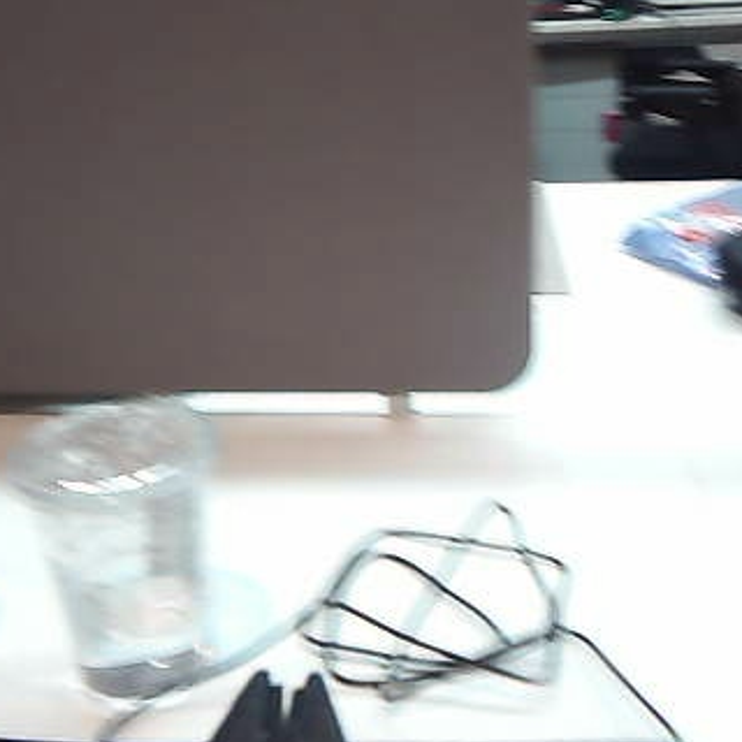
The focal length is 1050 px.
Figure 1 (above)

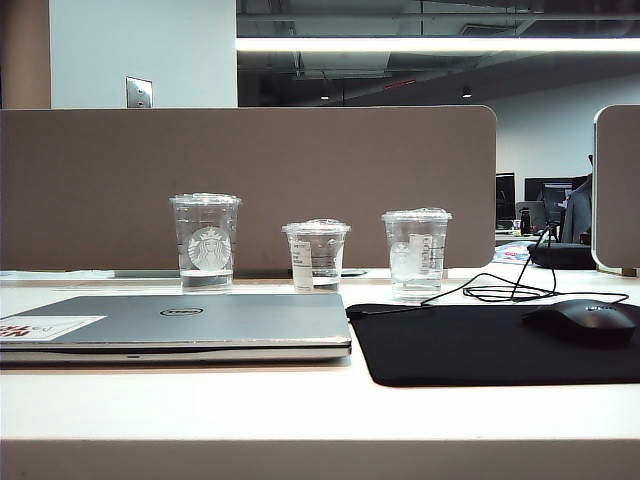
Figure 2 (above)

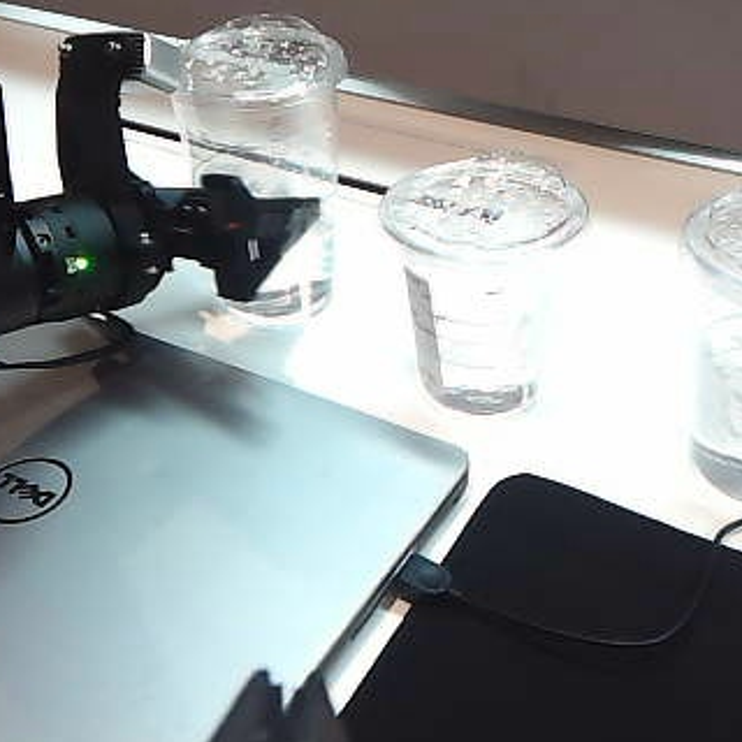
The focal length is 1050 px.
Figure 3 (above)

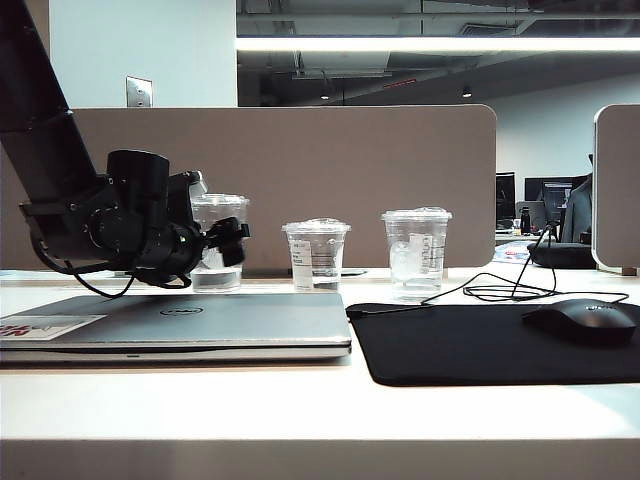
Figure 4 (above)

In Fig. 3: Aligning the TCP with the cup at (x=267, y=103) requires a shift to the left.
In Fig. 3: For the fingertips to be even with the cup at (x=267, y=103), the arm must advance 39.8 cm.
